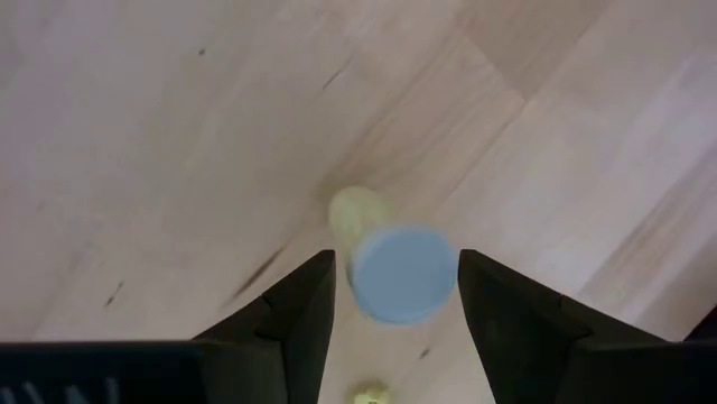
How far does the point at <82, 237> lie from the point of view of this shot? Judging by eye, the point at <82, 237> is 126 mm from the camera.
Estimate depth: the point at <543, 311>. The distance between the lens and the point at <543, 311> is 67 mm.
How far from the camera would you say the point at <338, 378> is? The camera sees the point at <338, 378> at a depth of 167 mm.
Depth of the point at <29, 288> from the viewer? The point at <29, 288> is at a depth of 127 mm.
Check whether the distance from the camera to the point at <151, 39> exceeds 260 mm. Nope
Depth ordering question: the point at <102, 184> in front of the point at <577, 43> relative to the camera? Yep
Could you tell me how far apart the point at <338, 378> and the point at <82, 237> really are? The distance of the point at <338, 378> from the point at <82, 237> is about 118 mm.
